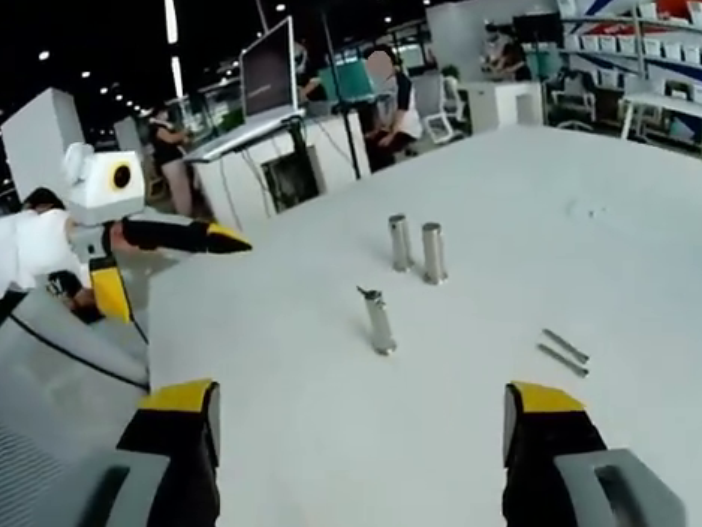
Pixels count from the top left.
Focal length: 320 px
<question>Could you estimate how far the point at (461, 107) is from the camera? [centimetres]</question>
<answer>317.6 centimetres</answer>
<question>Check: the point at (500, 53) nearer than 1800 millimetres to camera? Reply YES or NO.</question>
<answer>NO</answer>
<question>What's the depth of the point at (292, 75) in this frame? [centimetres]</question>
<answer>63.0 centimetres</answer>
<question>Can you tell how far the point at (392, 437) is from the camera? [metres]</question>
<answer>0.198 metres</answer>
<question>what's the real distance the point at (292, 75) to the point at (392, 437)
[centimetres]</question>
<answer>71.9 centimetres</answer>
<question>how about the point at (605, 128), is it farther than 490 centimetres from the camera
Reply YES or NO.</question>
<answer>NO</answer>
